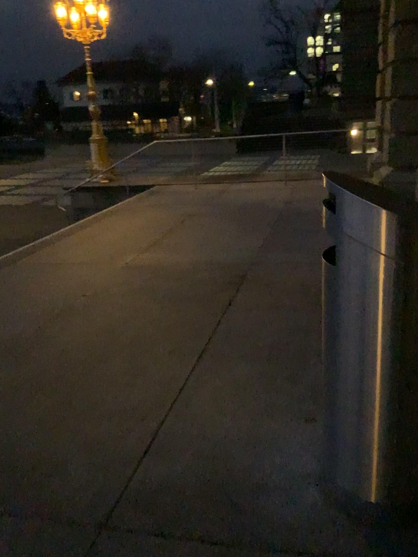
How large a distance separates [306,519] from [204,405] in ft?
3.06

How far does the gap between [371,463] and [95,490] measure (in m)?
1.15

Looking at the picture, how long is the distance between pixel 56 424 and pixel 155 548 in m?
1.04

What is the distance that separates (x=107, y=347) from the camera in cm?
357

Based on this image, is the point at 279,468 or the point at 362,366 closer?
the point at 362,366

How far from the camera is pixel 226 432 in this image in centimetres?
254

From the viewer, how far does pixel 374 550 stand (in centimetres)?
181

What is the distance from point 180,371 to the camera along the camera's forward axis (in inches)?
125

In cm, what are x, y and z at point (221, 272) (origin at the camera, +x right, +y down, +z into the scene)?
(12, -6, 496)

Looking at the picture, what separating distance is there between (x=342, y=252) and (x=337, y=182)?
238 millimetres

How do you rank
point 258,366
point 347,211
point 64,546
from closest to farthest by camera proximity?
point 347,211, point 64,546, point 258,366

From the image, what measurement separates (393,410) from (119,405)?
157 cm

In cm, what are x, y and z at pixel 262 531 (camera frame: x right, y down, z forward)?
(20, 95, 193)

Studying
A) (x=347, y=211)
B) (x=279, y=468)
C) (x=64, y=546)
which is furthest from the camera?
(x=279, y=468)

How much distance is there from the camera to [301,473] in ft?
7.29

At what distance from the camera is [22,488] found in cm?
228

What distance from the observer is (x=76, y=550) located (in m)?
1.92

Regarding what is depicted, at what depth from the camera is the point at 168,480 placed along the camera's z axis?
88.1 inches

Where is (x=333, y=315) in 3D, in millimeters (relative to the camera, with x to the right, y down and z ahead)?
(441, 132, 1830)

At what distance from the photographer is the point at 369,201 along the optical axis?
160 centimetres

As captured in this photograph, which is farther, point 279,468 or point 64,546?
point 279,468

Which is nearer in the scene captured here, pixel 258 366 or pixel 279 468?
pixel 279 468

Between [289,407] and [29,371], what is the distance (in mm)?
1685
